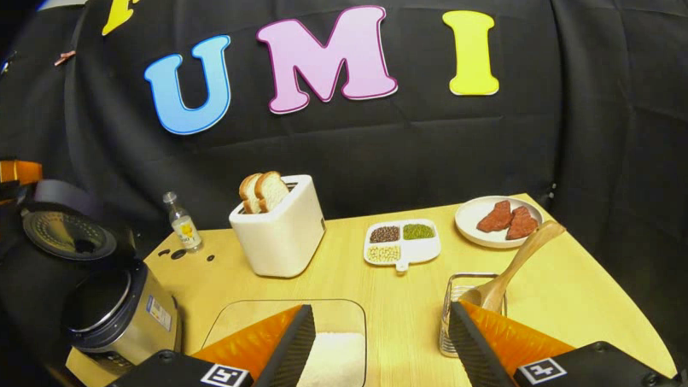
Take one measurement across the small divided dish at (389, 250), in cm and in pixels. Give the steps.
Physical size: about 15.7 cm
Opposite edges: (363, 250), (439, 242)
Size in pixels = sqrt((439 - 363)^2 + (250 - 242)^2) = 76 px
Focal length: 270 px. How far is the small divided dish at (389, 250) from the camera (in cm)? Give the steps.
Distance = focal length * physical size / size in pixels = 270 * 15.7 / 76 = 55.8 cm
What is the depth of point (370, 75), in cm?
67.0
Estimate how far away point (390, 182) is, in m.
0.785
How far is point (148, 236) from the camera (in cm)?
69.4
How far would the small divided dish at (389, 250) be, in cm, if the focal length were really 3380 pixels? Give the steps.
Distance = focal length * physical size / size in pixels = 3380 * 15.7 / 76 = 698.2 cm
